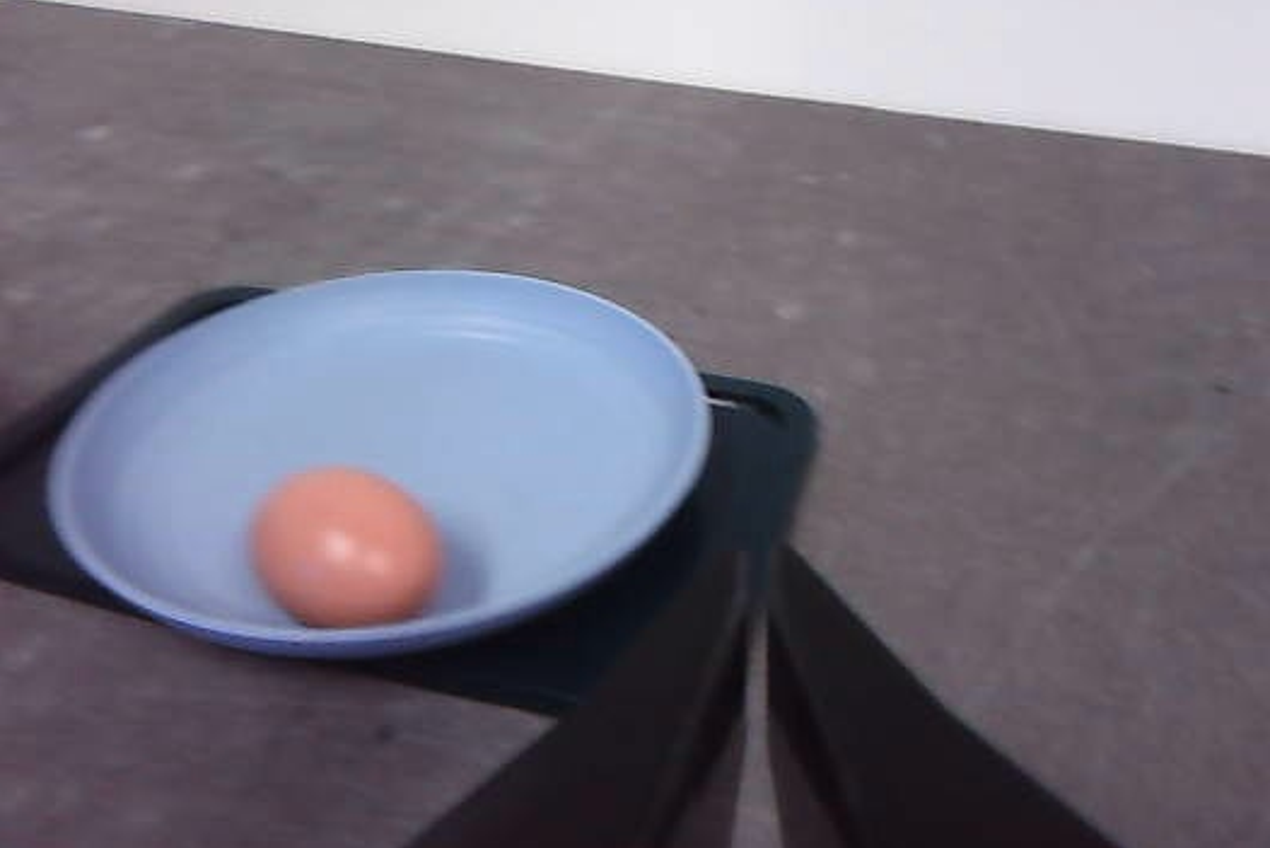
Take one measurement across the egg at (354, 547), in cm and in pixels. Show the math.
Actual size ≈ 5.0 cm
Opposite edges: (252, 547), (440, 547)
Apparent size = 440 - 252 = 188 px
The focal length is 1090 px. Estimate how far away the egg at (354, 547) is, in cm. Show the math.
Distance from the camera = focal length · actual size / apparent size = 1090 · 5.0 / 188 = 29.0 cm
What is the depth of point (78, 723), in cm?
29.0
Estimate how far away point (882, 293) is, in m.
0.518
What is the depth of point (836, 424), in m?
0.427
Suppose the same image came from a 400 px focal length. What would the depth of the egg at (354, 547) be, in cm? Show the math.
Distance from the camera = focal length · actual size / apparent size = 400 · 5.0 / 188 = 10.6 cm
